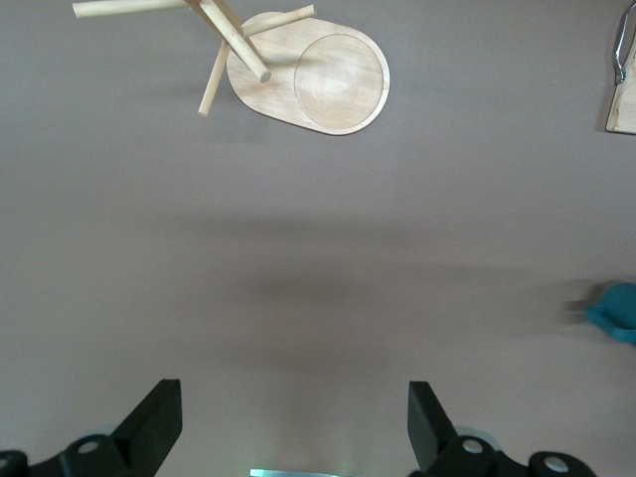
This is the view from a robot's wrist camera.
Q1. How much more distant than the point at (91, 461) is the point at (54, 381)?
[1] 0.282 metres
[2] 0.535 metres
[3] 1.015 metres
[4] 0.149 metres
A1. [2] 0.535 metres

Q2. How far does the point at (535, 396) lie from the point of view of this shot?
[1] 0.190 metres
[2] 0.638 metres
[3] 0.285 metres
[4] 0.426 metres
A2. [2] 0.638 metres

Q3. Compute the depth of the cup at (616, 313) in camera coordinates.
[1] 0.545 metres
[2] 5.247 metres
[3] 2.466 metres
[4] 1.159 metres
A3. [1] 0.545 metres

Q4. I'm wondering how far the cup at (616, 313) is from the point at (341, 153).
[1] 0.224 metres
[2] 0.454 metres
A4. [2] 0.454 metres

